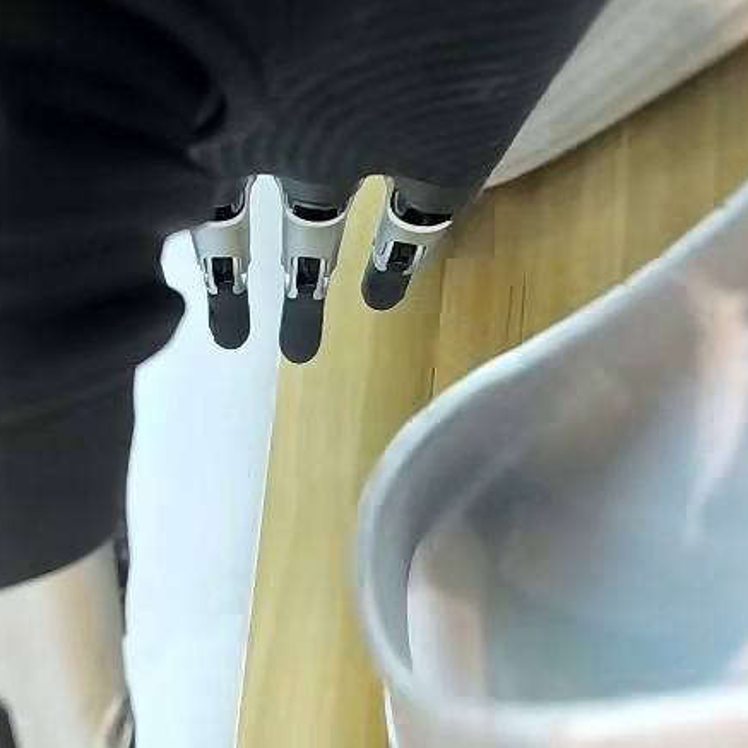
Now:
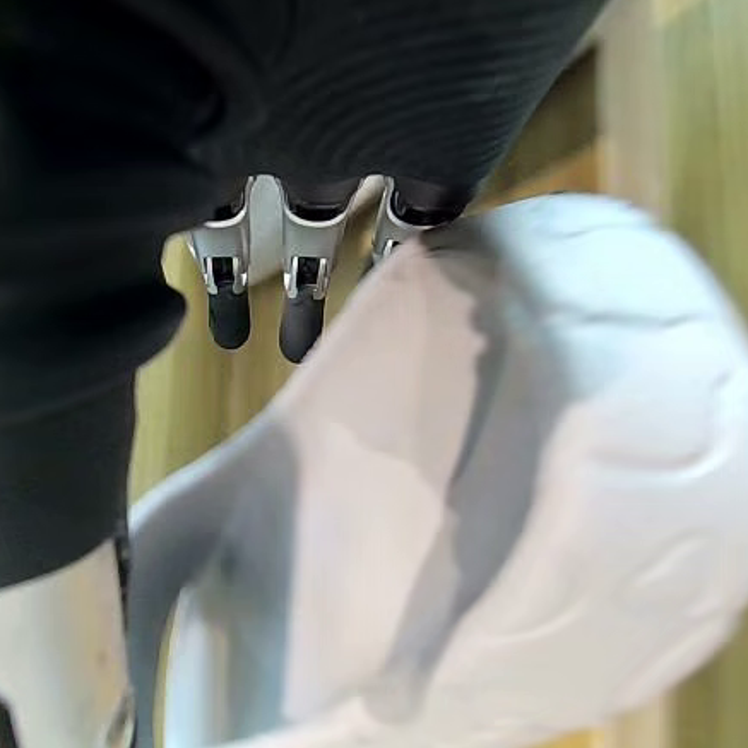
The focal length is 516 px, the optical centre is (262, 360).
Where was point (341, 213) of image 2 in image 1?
on the gripper
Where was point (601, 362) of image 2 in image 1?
out of view
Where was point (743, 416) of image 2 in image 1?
out of view
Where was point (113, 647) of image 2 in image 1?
on the gripper
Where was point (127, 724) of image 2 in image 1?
on the gripper
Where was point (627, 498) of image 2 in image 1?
out of view
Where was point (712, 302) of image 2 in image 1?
out of view
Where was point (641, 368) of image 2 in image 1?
out of view
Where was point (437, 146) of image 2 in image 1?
on the gripper
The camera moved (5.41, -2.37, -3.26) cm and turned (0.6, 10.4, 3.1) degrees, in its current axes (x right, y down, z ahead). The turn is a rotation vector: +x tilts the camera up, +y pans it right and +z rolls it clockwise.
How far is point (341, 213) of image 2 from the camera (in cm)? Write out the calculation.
Same point in image 1: it moves with the camera, so can't triangulate
Depth ≈ 12.4 cm
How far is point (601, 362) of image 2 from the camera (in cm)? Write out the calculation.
Same point in image 1: out of view, so can't triangulate
Depth ≈ 8.9 cm
